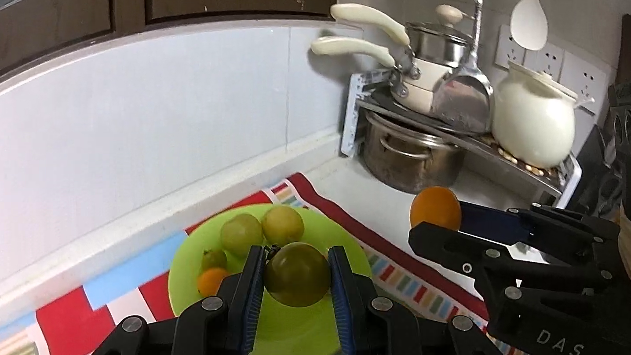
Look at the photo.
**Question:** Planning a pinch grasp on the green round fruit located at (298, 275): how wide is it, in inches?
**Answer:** 1.1 in.

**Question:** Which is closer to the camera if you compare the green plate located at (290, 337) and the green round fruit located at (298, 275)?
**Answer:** The green round fruit.

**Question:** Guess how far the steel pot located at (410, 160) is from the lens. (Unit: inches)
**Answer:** 15.7 in.

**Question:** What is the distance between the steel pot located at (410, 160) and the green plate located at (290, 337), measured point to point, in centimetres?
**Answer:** 31.0 cm.

